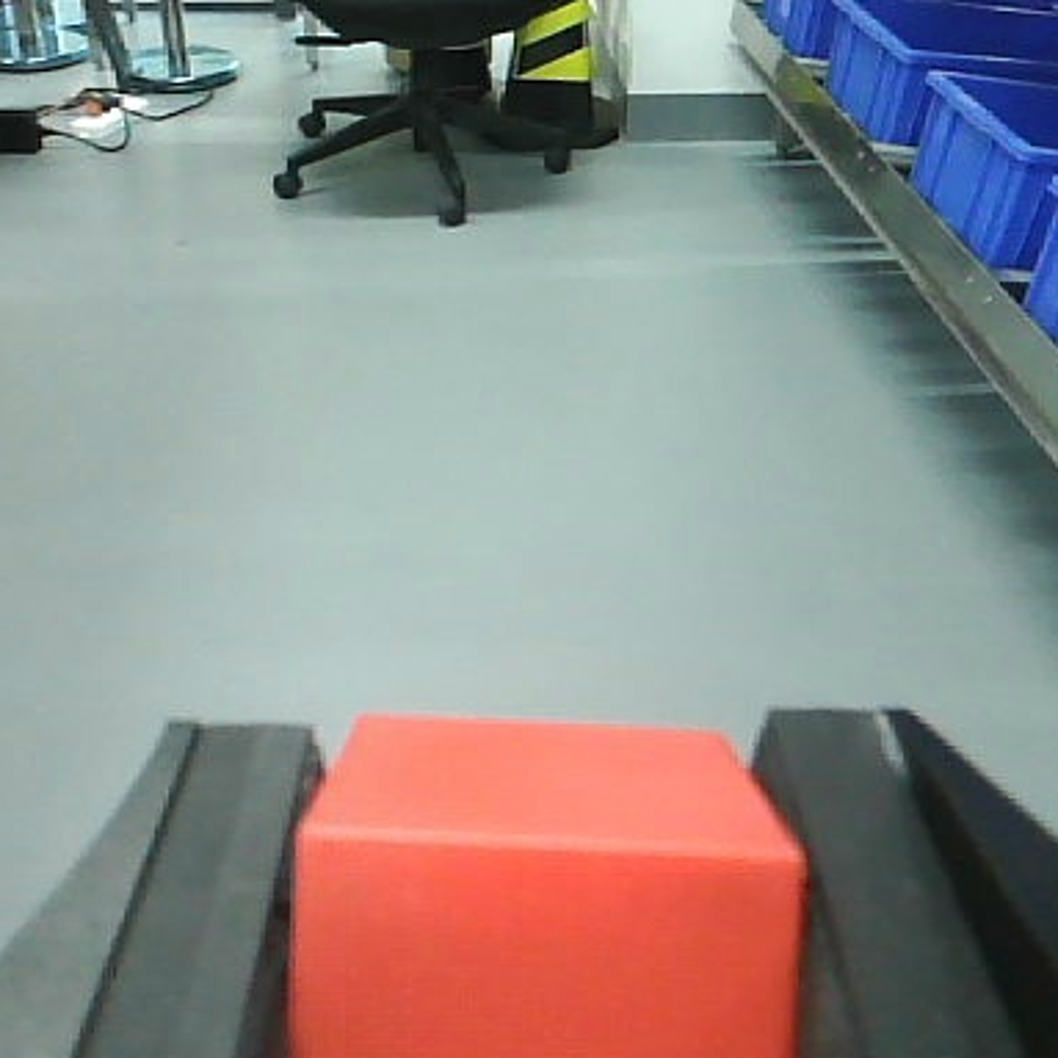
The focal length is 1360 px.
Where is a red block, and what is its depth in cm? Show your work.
Position in the image: (551, 915)
Opposite edges: (296, 930), (799, 930)
Size in the image = 799 - 296 = 503 px
Physical size ~ 3.3 cm
Depth = focal length * physical size / size in the image = 1360 * 3.3 / 503 = 8.9 cm
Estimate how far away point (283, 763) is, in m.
0.10
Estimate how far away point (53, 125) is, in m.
3.24
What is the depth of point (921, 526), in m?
1.88
